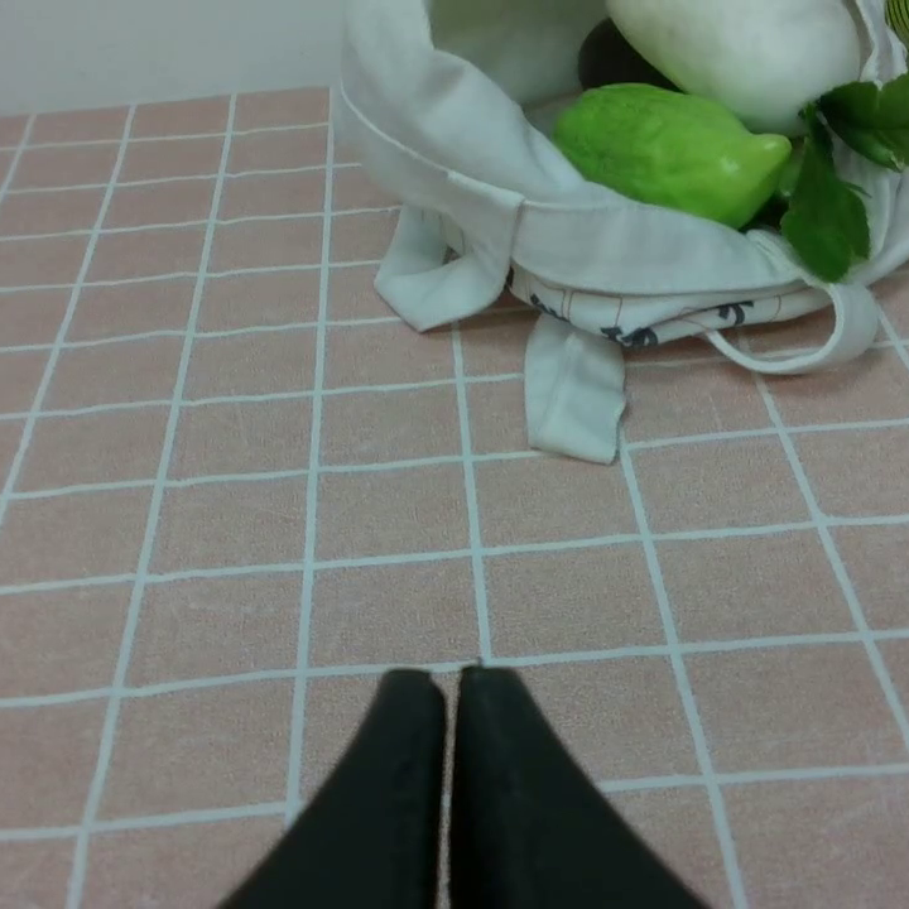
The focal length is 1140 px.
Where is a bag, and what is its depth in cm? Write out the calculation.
Location: (641, 275)
Endpoints: (333, 103), (840, 363)
Span in the image = √((840 - 333)² + (363 - 103)²) = 570 px
True span ≈ 17.7 cm
Distance = focal length × true span / span in the image = 1140 × 17.7 / 570 = 35.4 cm
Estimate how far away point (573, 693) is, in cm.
28.3
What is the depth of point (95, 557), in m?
0.33
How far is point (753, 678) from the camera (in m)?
0.28
